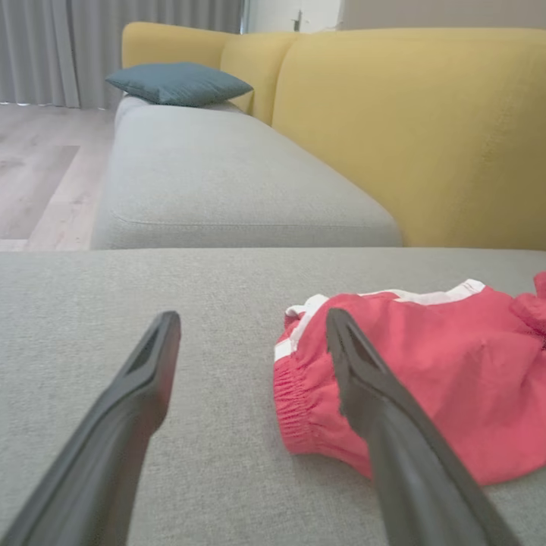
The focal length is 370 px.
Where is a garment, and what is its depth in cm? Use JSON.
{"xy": [497, 359], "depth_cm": 24.5}
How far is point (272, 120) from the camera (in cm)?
156.7
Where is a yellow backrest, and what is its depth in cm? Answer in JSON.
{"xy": [464, 118], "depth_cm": 61.3}
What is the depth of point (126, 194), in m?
0.627
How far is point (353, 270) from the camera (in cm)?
41.1
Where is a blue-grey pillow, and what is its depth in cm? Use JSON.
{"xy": [180, 84], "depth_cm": 148.6}
